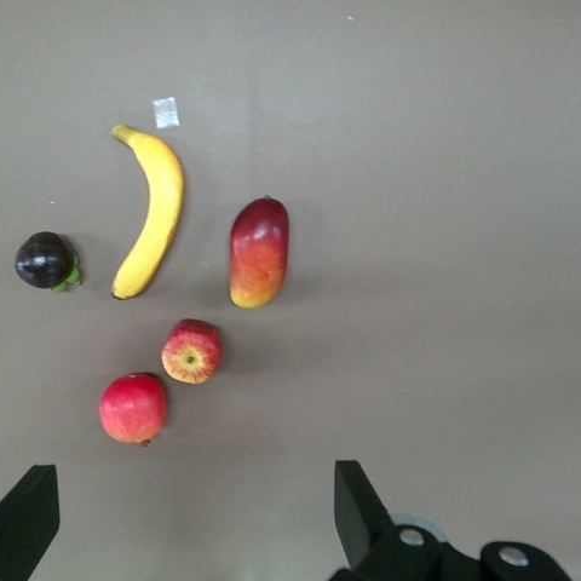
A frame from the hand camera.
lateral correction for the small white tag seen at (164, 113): Left
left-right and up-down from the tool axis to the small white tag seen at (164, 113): 6.1 centimetres left, 23.0 centimetres up
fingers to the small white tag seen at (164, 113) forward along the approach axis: 36.7 centimetres
